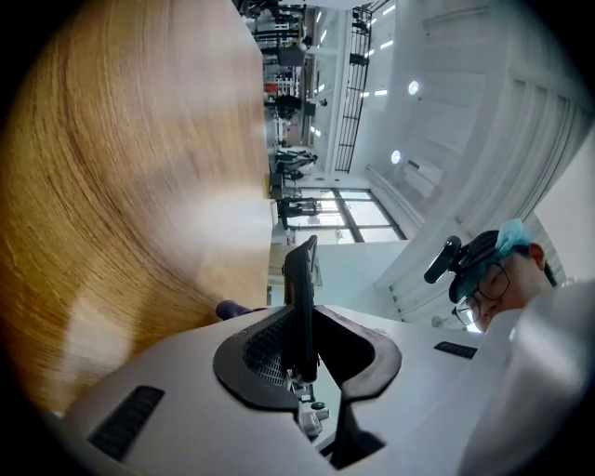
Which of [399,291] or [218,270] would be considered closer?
[218,270]

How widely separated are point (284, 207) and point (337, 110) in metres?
5.06

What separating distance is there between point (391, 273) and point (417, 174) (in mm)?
4176

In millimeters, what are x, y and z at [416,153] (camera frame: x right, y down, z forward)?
(4325, -3085, 3900)

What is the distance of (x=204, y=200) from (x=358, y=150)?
7320mm

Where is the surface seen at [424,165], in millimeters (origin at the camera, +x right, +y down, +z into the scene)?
(4209, -2409, 3572)

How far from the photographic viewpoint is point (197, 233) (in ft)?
0.58

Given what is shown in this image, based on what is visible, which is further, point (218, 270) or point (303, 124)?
point (303, 124)

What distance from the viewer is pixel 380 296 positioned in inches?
103.79

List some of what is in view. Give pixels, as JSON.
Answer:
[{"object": "calculator", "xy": [299, 288]}]

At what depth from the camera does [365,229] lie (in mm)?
4466

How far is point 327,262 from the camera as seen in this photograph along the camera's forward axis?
3.18m

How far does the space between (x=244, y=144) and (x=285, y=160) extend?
299.7 cm

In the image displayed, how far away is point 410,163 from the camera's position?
3792mm

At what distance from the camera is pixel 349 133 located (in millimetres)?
5135

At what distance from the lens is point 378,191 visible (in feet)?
18.57

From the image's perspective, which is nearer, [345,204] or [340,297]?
[340,297]

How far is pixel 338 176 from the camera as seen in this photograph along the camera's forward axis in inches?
245.11
